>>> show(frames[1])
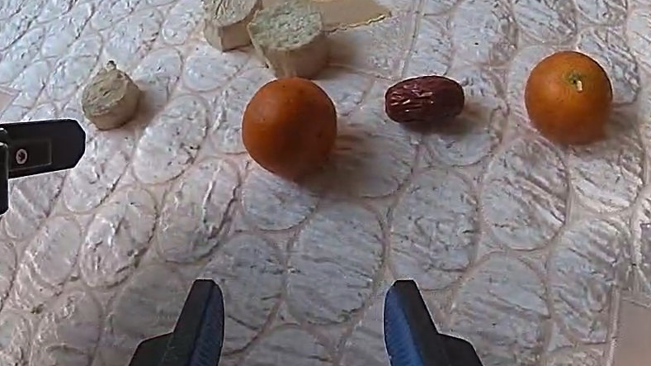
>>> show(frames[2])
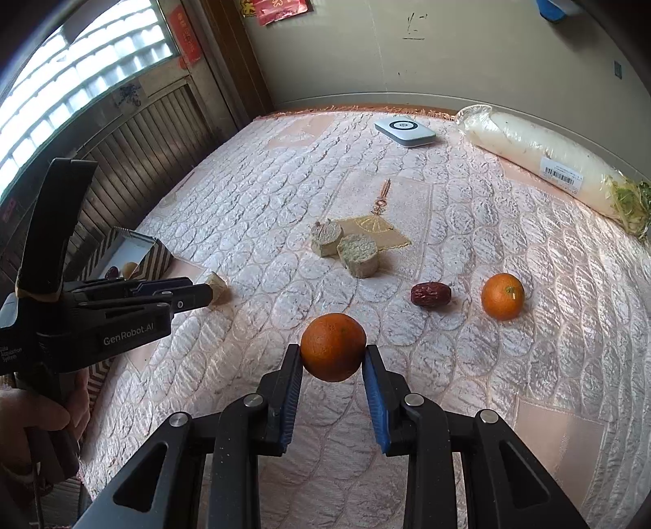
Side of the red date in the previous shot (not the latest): right.
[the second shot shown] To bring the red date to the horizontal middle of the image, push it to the left.
